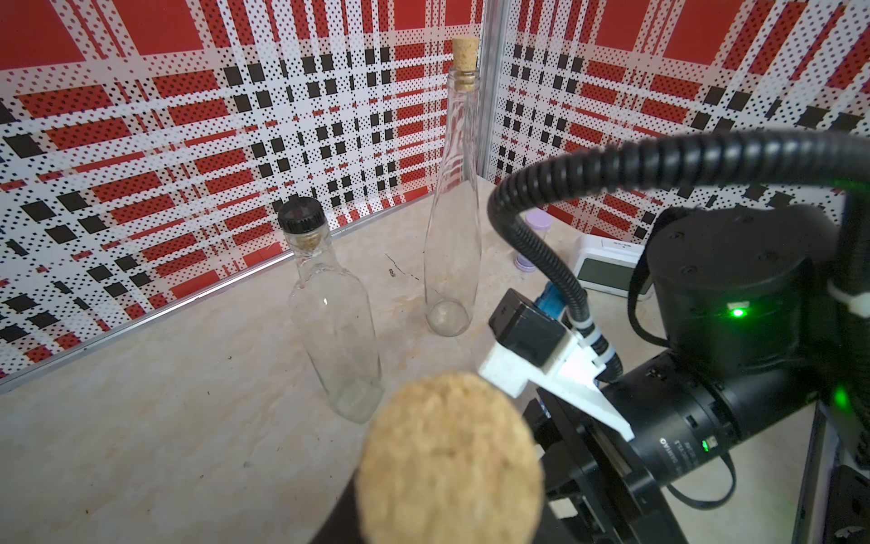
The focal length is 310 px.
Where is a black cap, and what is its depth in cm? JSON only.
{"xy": [300, 214], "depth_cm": 20.3}
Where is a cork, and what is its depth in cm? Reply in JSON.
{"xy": [466, 44], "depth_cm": 24.5}
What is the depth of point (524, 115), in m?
0.69
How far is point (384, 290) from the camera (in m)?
0.52
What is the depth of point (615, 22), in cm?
50.2
